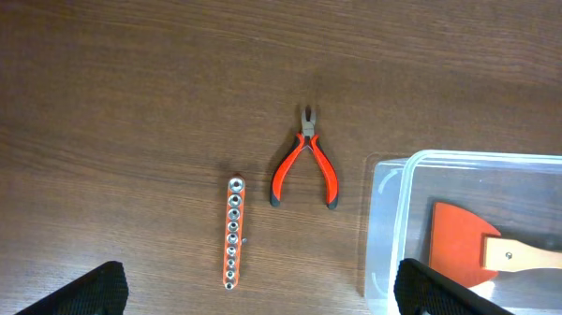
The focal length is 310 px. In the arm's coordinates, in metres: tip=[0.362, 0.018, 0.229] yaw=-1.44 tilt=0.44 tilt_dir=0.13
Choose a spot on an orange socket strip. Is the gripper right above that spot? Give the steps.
Orange socket strip: at (236, 187)
Where the gripper would land: (261, 195)
Error right in the picture ≈ -0.026 m
Error up in the picture ≈ 0.010 m
Picture right, in the arm's axes = (cos(yaw), sin(yaw)) = (cos(-1.44), sin(-1.44)) = (0.130, -0.991)
Picture up, in the arm's axes = (-sin(yaw), cos(yaw)) = (0.991, 0.130)
Move = error right × picture right + error up × picture up = -0.026 × (0.130, -0.991) + 0.010 × (0.991, 0.130) = (0.007, 0.027) m
New position = tip + move = (0.362, 0.018) + (0.007, 0.027) = (0.369, 0.045) m
Distance to move = √(0.007² + 0.027²) = 0.028 m
Lined up (within 0.02 m)? 0.028 ≥ 0.02, so no
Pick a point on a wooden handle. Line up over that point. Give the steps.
Wooden handle: at (510, 256)
Where the gripper would land: (261, 195)
Error right in the picture ≈ 0.268 m
Error up in the picture ≈ -0.061 m
Picture right, in the arm's axes = (cos(yaw), sin(yaw)) = (cos(-1.44), sin(-1.44)) = (0.130, -0.991)
Picture up, in the arm's axes = (-sin(yaw), cos(yaw)) = (0.991, 0.130)
Move = error right × picture right + error up × picture up = 0.268 × (0.130, -0.991) + (-0.061) × (0.991, 0.130) = (-0.026, -0.274) m
New position = tip + move = (0.362, 0.018) + (-0.026, -0.274) = (0.336, -0.256) m
Distance to move = √((-0.026)² + (-0.274)²) = 0.275 m
Lined up already (within 0.02 m)? 0.275 ≥ 0.02, so no
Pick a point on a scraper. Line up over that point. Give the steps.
Scraper: at (471, 253)
Where the gripper would land: (261, 195)
Error right in the picture ≈ 0.228 m
Error up in the picture ≈ -0.059 m
Picture right, in the arm's axes = (cos(yaw), sin(yaw)) = (cos(-1.44), sin(-1.44)) = (0.130, -0.991)
Picture up, in the arm's axes = (-sin(yaw), cos(yaw)) = (0.991, 0.130)
Move = error right × picture right + error up × picture up = 0.228 × (0.130, -0.991) + (-0.059) × (0.991, 0.130) = (-0.029, -0.234) m
New position = tip + move = (0.362, 0.018) + (-0.029, -0.234) = (0.333, -0.216) m
Distance to move = √((-0.029)² + (-0.234)²) = 0.236 m
Lined up already (within 0.02 m)? 0.236 ≥ 0.02, so no
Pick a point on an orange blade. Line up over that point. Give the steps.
Orange blade: at (461, 230)
Where the gripper would land: (261, 195)
Error right in the picture ≈ 0.218 m
Error up in the picture ≈ -0.035 m
Picture right, in the arm's axes = (cos(yaw), sin(yaw)) = (cos(-1.44), sin(-1.44)) = (0.130, -0.991)
Picture up, in the arm's axes = (-sin(yaw), cos(yaw)) = (0.991, 0.130)
Move = error right × picture right + error up × picture up = 0.218 × (0.130, -0.991) + (-0.035) × (0.991, 0.130) = (-0.006, -0.221) m
New position = tip + move = (0.362, 0.018) + (-0.006, -0.221) = (0.356, -0.203) m
Distance to move = √((-0.006)² + (-0.221)²) = 0.221 m
Lined up already (within 0.02 m)? 0.221 ≥ 0.02, so no
